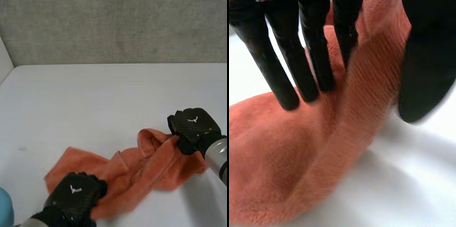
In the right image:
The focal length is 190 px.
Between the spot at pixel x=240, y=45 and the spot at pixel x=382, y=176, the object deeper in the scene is the spot at pixel x=240, y=45.
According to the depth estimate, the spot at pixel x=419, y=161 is 19.4 centimetres from the camera.
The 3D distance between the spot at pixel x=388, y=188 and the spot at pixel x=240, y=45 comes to 65.1 centimetres.
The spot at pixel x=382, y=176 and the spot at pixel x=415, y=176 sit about 3.4 centimetres from each other.
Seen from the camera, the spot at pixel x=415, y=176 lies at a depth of 18.5 centimetres.
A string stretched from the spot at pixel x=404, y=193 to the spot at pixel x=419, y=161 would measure 3.8 centimetres.
